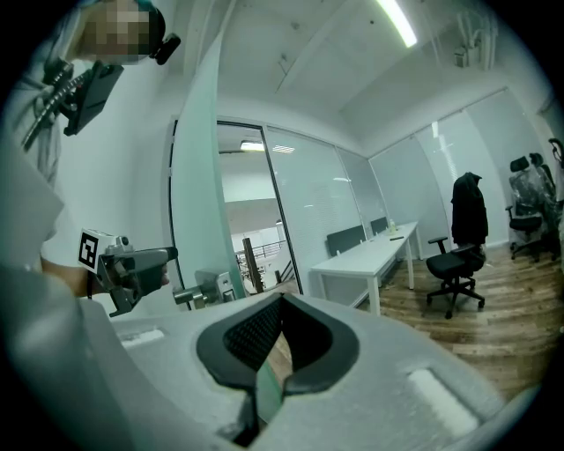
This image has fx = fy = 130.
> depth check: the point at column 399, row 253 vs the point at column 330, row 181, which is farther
The point at column 399, row 253
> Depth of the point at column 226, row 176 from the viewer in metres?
2.72 m
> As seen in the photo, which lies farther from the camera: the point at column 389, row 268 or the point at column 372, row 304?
The point at column 389, row 268
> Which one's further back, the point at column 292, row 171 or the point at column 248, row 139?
The point at column 248, row 139
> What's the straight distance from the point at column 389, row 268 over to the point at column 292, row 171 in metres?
2.49 m
